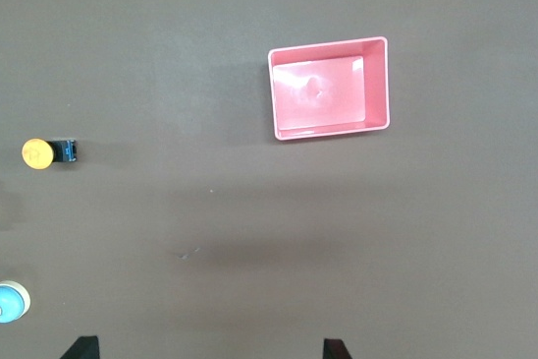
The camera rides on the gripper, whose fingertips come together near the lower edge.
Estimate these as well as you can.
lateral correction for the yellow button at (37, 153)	Left
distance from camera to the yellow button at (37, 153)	48 cm
